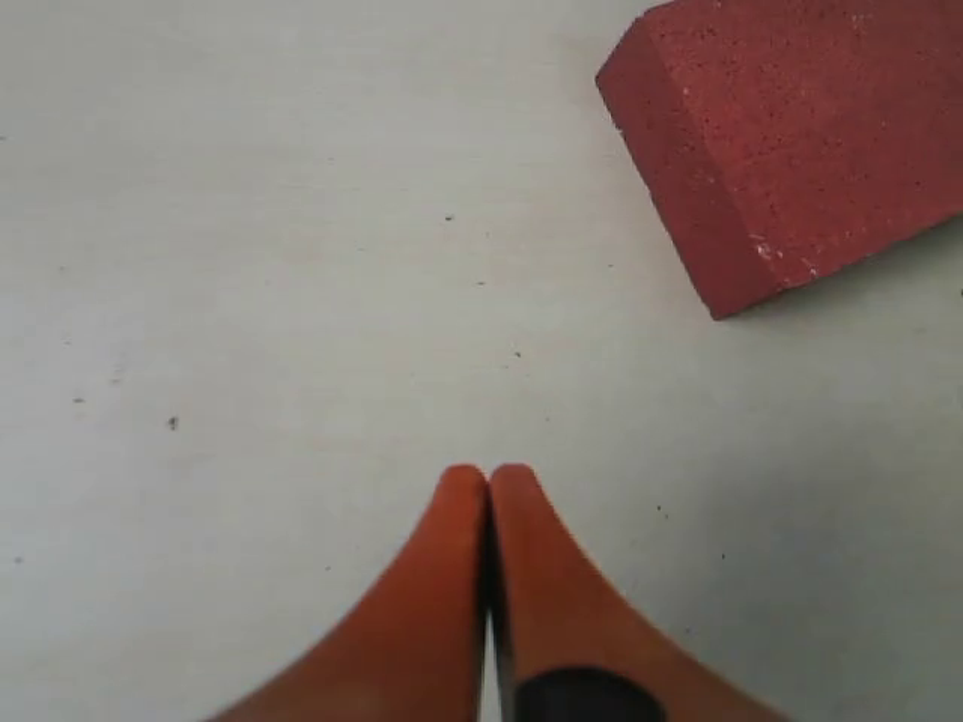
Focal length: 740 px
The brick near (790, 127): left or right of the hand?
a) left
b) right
b)
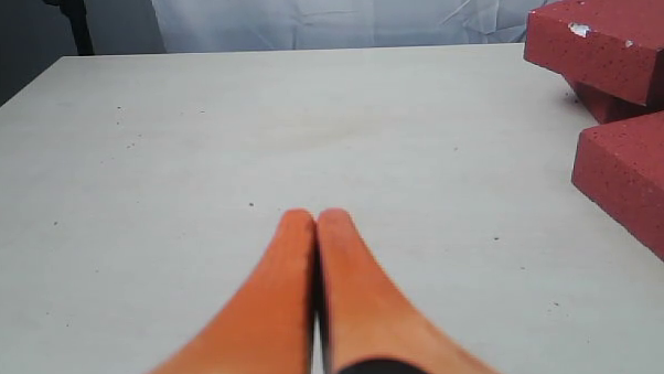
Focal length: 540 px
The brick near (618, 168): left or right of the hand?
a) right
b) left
a)
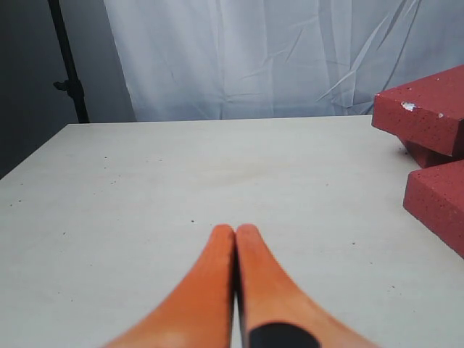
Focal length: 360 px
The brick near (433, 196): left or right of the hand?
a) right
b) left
a)
